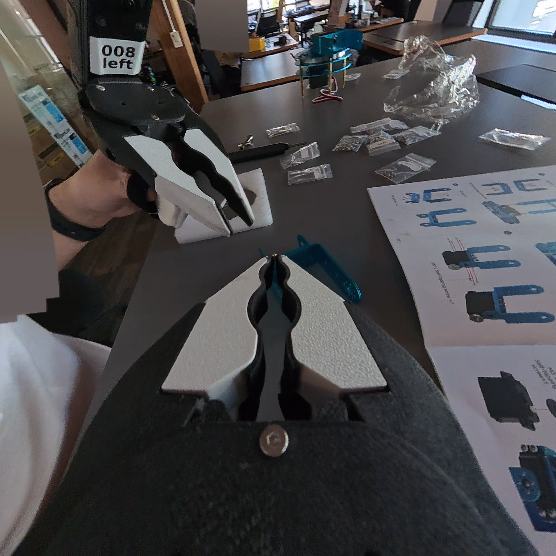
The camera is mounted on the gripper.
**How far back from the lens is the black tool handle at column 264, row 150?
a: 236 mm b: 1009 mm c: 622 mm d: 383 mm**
d

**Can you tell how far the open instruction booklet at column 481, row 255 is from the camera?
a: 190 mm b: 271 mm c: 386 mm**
a

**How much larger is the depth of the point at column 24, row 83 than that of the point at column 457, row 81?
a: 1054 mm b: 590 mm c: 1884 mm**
c

